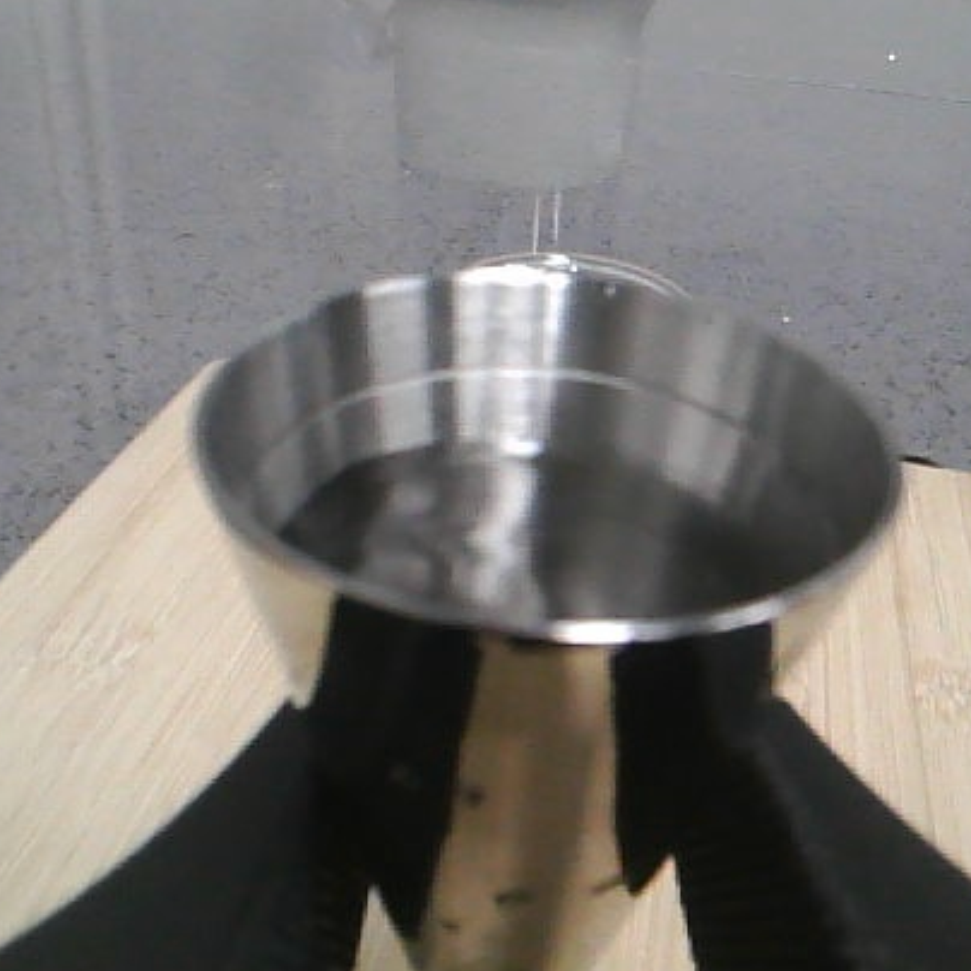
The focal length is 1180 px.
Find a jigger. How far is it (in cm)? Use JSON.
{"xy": [546, 513], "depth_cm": 12.1}
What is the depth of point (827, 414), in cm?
10.2
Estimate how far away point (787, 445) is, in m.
0.107
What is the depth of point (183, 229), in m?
0.434
